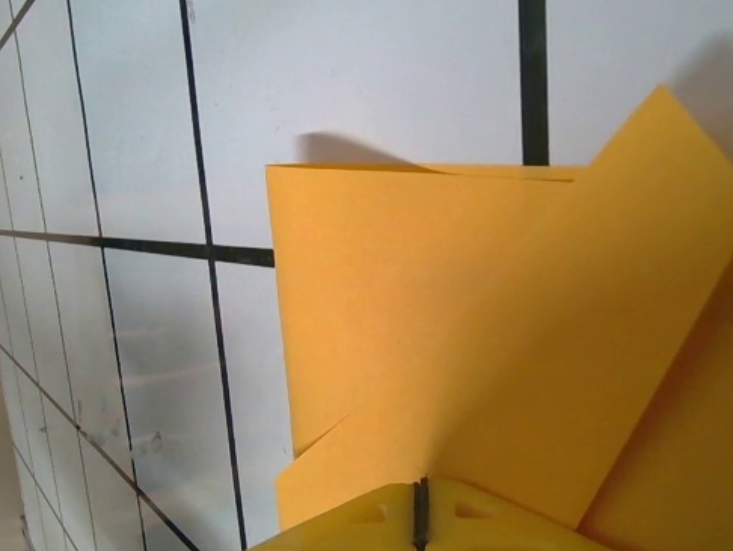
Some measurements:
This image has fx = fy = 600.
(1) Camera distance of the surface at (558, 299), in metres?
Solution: 0.07
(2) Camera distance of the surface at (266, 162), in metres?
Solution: 0.12
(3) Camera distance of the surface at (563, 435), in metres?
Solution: 0.07
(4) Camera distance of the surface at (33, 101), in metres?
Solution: 0.29
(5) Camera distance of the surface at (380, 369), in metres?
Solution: 0.10
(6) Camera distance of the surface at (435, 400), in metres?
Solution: 0.09
